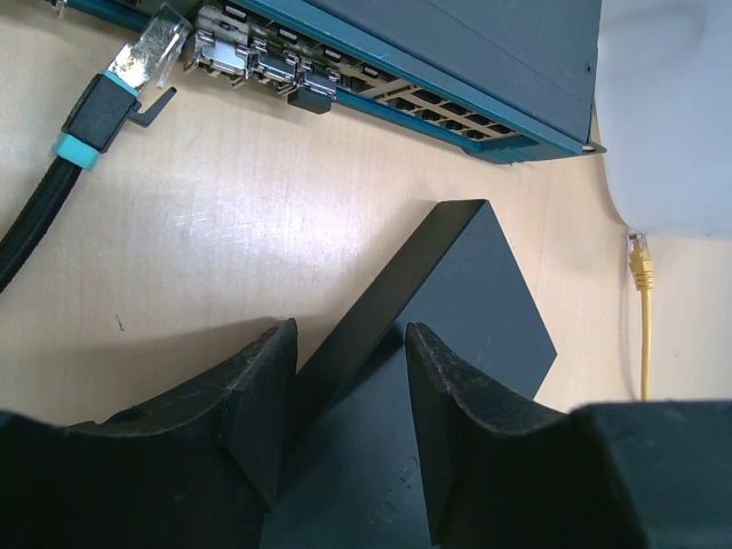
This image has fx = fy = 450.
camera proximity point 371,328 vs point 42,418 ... point 42,418
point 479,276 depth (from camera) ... 17.7 cm
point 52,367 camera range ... 10.9 cm
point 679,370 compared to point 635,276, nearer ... point 635,276
